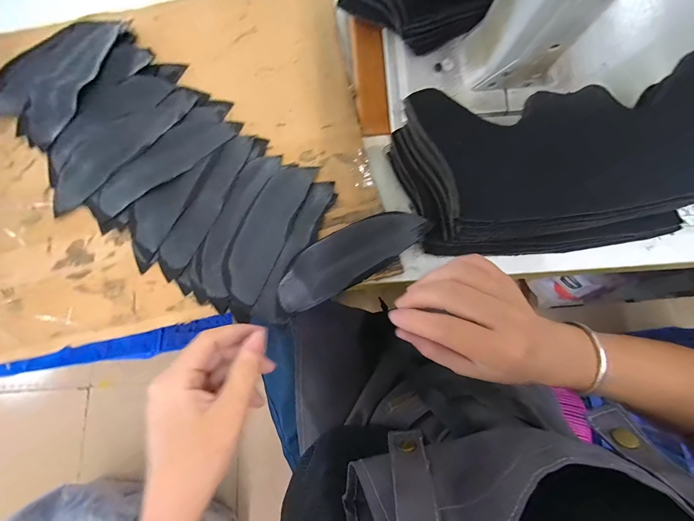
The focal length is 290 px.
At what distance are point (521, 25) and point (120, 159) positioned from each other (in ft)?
1.195

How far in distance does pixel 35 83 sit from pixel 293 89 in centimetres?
25.5

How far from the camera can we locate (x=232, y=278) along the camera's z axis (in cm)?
26.3

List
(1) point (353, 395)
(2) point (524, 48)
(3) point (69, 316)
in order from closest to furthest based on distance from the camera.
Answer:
(2) point (524, 48), (3) point (69, 316), (1) point (353, 395)

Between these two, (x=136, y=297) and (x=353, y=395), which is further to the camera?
(x=353, y=395)

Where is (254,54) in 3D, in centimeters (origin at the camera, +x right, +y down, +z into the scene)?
(-9.8, -21.9, 31.3)

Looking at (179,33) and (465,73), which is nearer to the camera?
(465,73)

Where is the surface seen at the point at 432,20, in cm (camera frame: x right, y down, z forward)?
(7.4, -21.0, 25.7)

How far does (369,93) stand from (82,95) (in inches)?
11.27

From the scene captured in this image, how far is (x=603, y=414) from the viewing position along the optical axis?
0.248m

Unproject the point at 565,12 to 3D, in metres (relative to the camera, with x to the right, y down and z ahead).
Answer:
(0.152, -0.172, 0.204)

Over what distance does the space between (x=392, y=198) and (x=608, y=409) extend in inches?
10.21

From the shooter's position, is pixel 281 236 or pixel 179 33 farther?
pixel 179 33

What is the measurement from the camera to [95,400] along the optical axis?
1005 millimetres

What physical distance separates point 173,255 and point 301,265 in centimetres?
12.0

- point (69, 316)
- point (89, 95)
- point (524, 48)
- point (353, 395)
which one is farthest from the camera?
point (353, 395)

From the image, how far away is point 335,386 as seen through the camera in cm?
39.5

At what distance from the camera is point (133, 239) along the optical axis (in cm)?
27.3

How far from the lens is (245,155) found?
0.942 feet

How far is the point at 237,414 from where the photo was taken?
188 millimetres

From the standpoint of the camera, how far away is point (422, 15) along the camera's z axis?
253 mm

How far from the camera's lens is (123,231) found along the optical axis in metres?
0.275

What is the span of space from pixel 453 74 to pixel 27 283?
1.453ft
